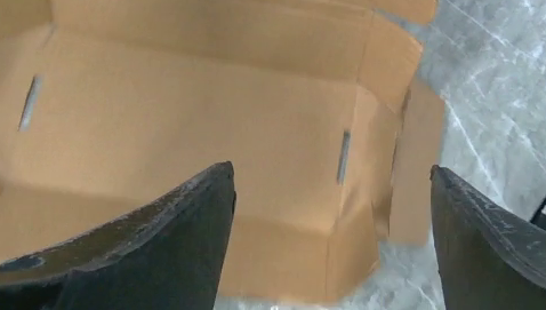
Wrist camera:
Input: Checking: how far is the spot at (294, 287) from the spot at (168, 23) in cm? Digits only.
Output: 16.2
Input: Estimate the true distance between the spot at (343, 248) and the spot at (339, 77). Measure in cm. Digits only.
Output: 10.0
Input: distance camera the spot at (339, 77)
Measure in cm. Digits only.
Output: 29.4
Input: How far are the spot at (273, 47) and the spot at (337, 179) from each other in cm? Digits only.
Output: 8.5
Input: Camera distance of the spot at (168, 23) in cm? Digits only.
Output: 28.3
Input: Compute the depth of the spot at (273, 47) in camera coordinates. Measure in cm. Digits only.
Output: 28.4
